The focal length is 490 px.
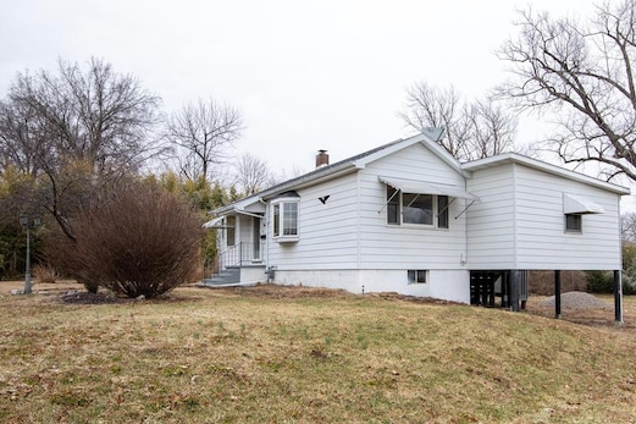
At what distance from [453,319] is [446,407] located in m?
3.66

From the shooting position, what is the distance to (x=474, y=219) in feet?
43.8

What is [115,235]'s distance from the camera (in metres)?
9.73

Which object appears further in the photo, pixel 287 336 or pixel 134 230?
pixel 134 230

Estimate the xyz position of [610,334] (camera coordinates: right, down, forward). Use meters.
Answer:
(6.06, 2.52, 9.80)

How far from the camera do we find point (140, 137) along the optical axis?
106 feet

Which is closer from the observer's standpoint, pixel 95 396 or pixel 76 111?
pixel 95 396

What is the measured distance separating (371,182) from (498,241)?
145 inches

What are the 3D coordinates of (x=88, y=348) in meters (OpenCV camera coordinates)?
(-2.50, 1.49, 5.44)

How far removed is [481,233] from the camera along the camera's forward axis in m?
13.1

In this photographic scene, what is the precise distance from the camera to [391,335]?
22.7 ft

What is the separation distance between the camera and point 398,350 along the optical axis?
249 inches

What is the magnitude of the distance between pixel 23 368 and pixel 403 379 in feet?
12.6

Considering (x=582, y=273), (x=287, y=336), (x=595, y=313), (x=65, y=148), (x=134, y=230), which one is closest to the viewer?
(x=287, y=336)

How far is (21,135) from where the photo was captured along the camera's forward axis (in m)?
29.7

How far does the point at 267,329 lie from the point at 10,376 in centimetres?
301

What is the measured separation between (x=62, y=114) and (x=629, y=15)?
31.6m

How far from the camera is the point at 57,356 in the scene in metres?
5.18

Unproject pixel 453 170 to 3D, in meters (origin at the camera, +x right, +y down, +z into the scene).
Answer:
(3.80, -1.16, 13.57)

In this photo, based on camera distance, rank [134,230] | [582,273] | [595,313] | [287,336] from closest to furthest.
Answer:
1. [287,336]
2. [134,230]
3. [595,313]
4. [582,273]

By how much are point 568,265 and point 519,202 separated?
2600 millimetres

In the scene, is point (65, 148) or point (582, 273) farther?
point (65, 148)

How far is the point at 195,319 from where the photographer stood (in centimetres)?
707
